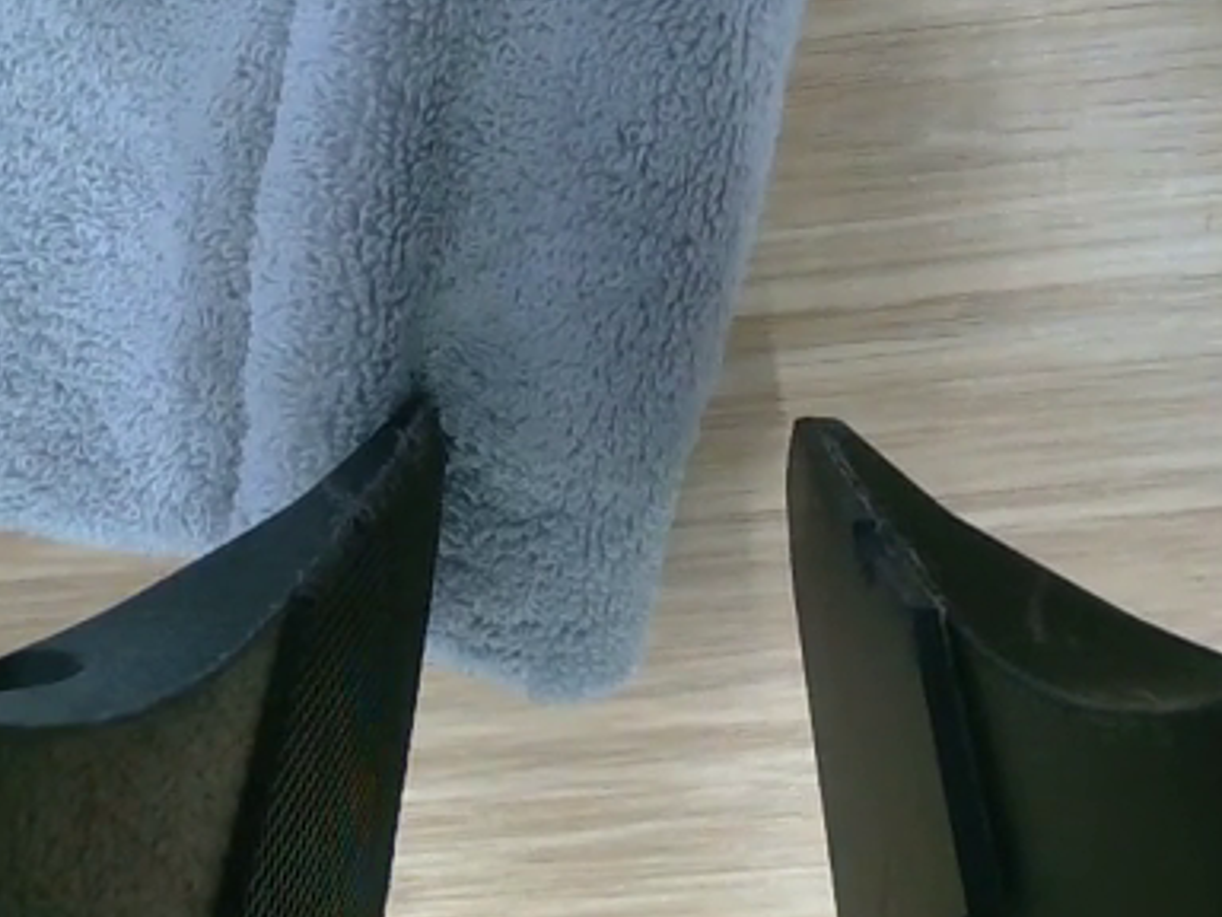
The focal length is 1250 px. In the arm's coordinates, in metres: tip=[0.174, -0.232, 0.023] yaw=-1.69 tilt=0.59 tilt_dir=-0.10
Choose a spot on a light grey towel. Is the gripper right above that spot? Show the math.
Light grey towel: at (122, 106)
Spot straight below the gripper: (624, 449)
Offset right in the picture ≈ -0.055 m
Offset up in the picture ≈ 0.041 m
Picture right, in the arm's axes = (cos(yaw), sin(yaw)) = (cos(-1.69), sin(-1.69)) = (-0.119, -0.993)
Picture up, in the arm's axes = (-sin(yaw), cos(yaw)) = (0.993, -0.119)
Move = offset right * picture right + offset up * picture up = -0.055 * (-0.119, -0.993) + 0.041 * (0.993, -0.119) = (0.047, 0.050) m
Goal = tip + move = (0.174, -0.232) + (0.047, 0.050) = (0.221, -0.182) m
Distance to move = sqrt(0.047^2 + 0.050^2) = 0.069 m
Lined up (within 0.02 m)? 0.069 >= 0.02, so no
